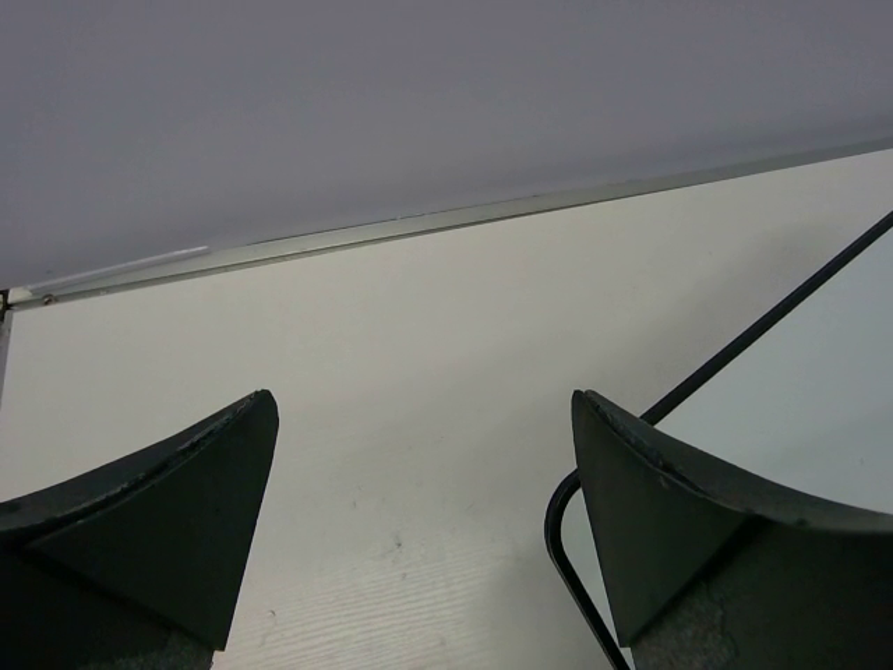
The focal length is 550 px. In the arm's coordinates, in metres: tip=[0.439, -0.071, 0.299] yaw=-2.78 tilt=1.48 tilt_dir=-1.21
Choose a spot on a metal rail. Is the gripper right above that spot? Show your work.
Metal rail: at (417, 221)
Going straight down, the gripper lands at: (422, 590)
Error right in the image ≈ -0.019 m
Error up in the image ≈ 0.357 m
Image right, in the arm's axes = (cos(yaw), sin(yaw)) = (cos(-2.78), sin(-2.78)) = (-0.935, -0.354)
Image up, in the arm's axes = (-sin(yaw), cos(yaw)) = (0.354, -0.935)
Move = error right * image right + error up * image up = -0.019 * (-0.935, -0.354) + 0.357 * (0.354, -0.935) = (0.144, -0.327) m
Goal = tip + move = (0.439, -0.071) + (0.144, -0.327) = (0.583, -0.398) m
Length of the move = sqrt(0.144^2 + (-0.327)^2) = 0.357 m
Lined up (within 0.02 m)? 0.357 >= 0.02, so no
